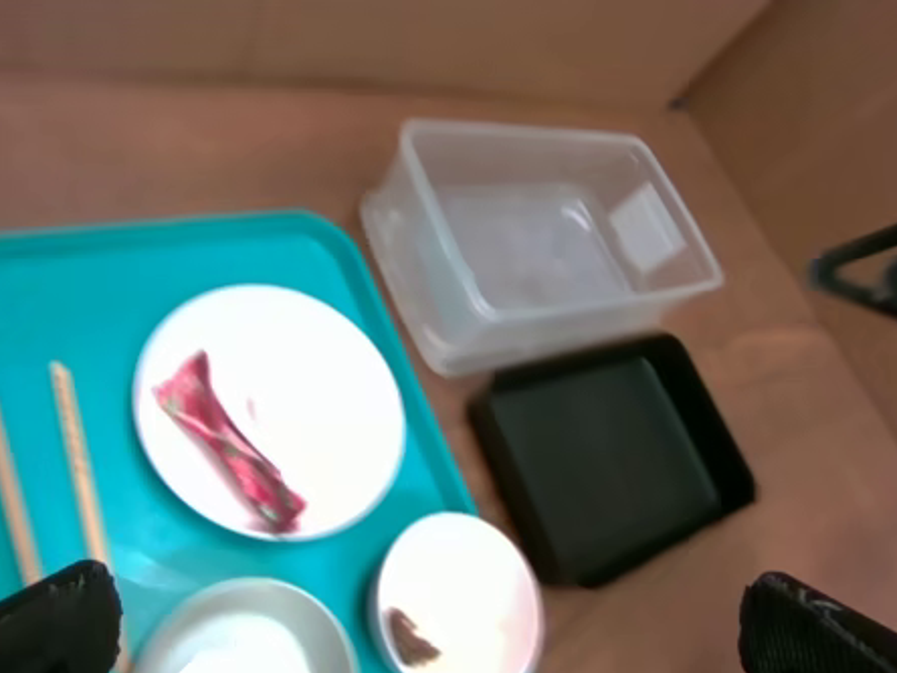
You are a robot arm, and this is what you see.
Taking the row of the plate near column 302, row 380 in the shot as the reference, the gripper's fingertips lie below it.
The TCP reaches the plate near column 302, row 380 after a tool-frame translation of 9.7 centimeters left, 15.3 centimeters down and 36.4 centimeters forward.
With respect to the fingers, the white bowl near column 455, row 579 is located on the right.
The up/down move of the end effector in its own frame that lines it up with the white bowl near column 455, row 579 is 27.3 centimeters down.
